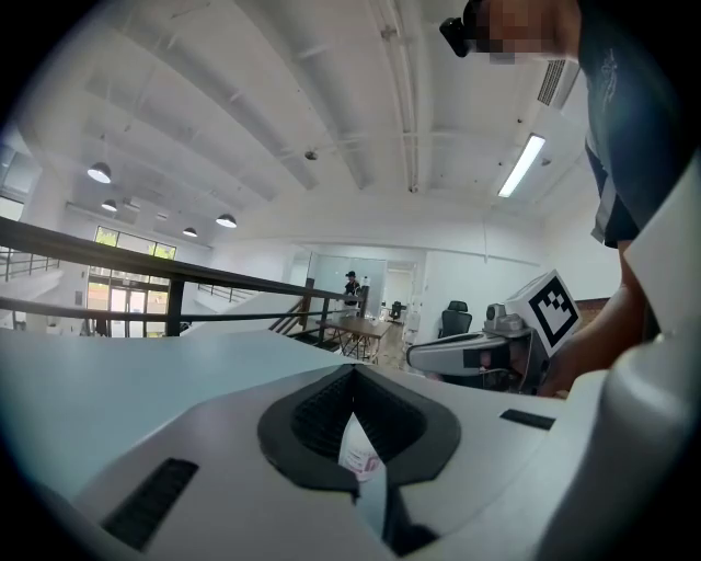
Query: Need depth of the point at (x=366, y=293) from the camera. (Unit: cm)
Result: 326 cm
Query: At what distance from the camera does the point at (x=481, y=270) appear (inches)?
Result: 102 in
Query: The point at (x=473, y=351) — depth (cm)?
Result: 13 cm
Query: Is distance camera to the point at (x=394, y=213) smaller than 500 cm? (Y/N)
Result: Y
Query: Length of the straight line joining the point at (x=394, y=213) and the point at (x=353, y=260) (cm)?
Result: 227 cm
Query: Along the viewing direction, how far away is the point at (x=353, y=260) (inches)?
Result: 204 in
